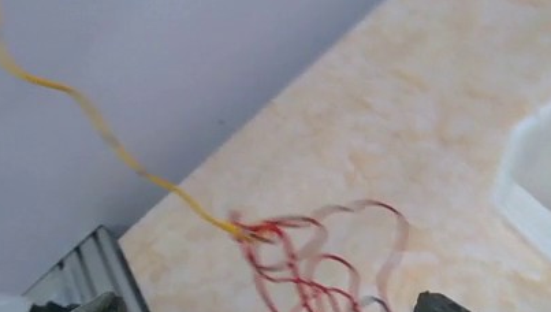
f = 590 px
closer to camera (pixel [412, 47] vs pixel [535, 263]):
Pixel [535, 263]
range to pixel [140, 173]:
78.6cm
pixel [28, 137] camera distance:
70.9cm
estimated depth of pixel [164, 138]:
78.2cm
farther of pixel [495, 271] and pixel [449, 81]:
Pixel [449, 81]
